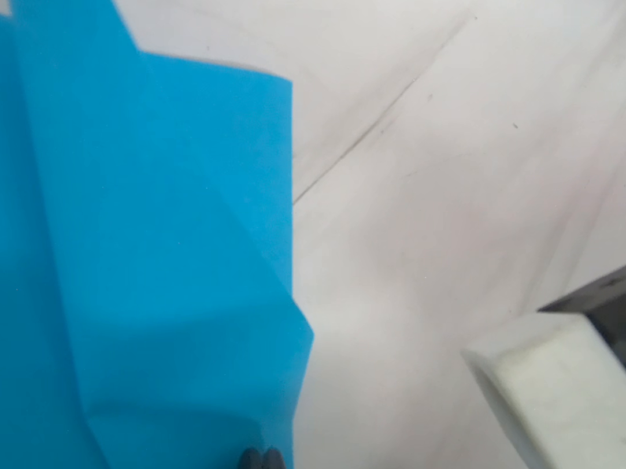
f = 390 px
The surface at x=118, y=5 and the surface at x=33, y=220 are two inches apart.
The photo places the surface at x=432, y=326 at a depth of six inches.
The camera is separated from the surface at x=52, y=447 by three inches.
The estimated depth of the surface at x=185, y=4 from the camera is four inches.
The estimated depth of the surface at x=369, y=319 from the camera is five inches.
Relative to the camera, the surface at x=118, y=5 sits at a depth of three inches.
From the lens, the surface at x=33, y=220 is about three inches away.
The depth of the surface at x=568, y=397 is three inches.
